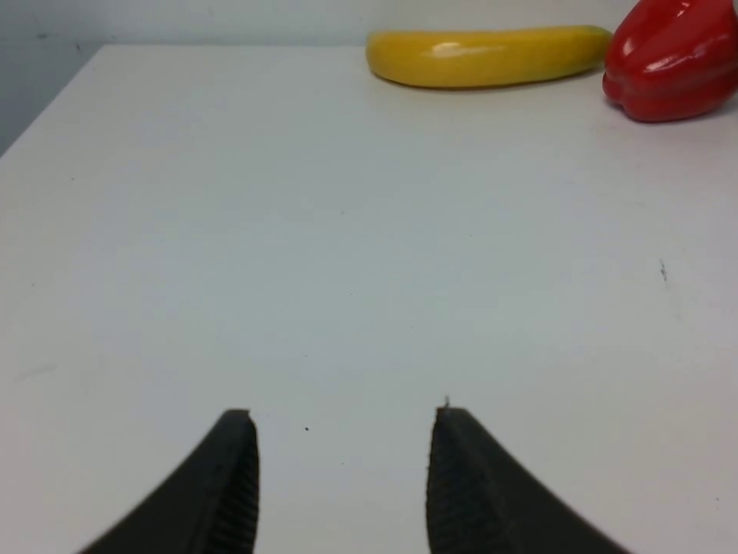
what's the gap in depth from the spot at 5,482 to the spot at 212,241
(Unit: millimeters) A rough figure will do.
Answer:
Approximately 111mm.
Please estimate how far the spot at 36,352 lies from the spot at 300,440. (Unit: millimeters) A rough figure will do.
Answer:
I'd say 133mm.
How do the spot at 16,311 and the spot at 300,440 compare, which is closer to the camera?
Answer:
The spot at 300,440 is closest.
